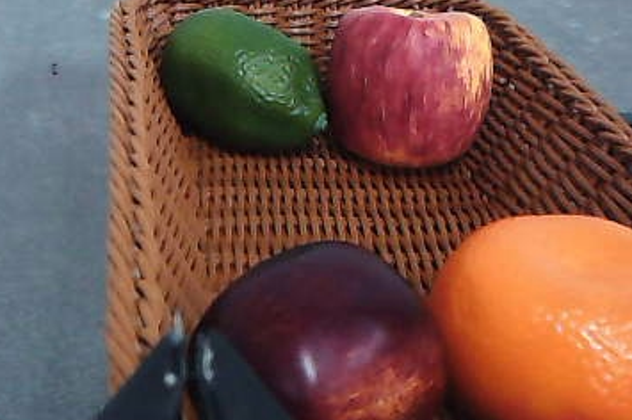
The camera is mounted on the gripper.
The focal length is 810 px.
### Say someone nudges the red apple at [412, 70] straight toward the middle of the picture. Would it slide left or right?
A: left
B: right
A

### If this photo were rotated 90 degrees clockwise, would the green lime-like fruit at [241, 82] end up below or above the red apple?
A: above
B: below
A

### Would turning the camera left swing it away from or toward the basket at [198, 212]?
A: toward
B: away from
A

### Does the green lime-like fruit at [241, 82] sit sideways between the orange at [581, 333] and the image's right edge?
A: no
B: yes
A

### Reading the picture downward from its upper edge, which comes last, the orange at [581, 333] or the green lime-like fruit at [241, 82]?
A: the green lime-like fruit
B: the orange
B

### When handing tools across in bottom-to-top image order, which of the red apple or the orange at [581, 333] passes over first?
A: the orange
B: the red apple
A

